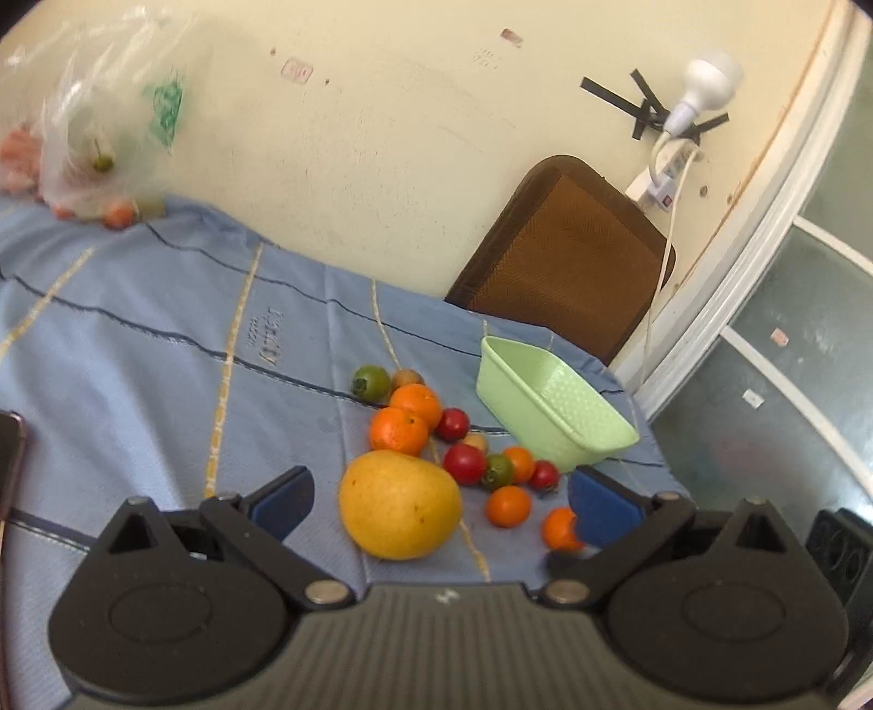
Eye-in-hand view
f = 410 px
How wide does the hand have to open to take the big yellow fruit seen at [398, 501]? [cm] Something like 6.0 cm.
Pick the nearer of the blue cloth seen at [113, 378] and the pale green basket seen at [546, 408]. I'd say the blue cloth.
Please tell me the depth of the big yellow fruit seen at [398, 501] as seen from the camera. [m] Maybe 0.173 m.
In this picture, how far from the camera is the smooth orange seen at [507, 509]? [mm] Roughly 264 mm.
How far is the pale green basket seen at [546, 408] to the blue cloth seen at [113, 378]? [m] About 0.327 m apart.
